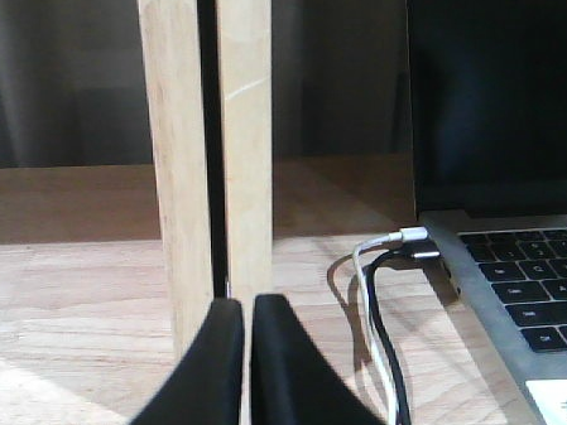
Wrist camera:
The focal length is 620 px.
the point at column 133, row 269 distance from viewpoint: 0.408m
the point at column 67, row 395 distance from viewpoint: 0.315m
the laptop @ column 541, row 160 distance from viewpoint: 0.454m
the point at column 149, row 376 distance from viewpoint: 0.325m
